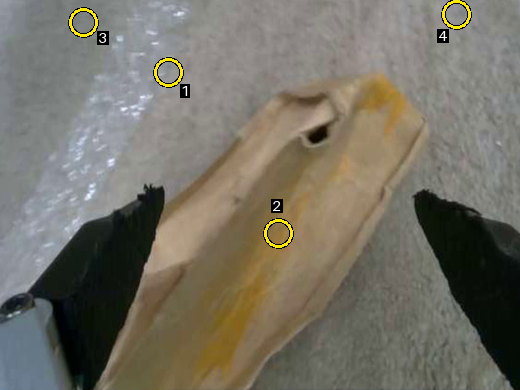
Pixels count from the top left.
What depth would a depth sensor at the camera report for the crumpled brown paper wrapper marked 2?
approximately 149 millimetres
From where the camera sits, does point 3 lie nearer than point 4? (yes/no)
no
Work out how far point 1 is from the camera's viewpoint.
approximately 211 millimetres
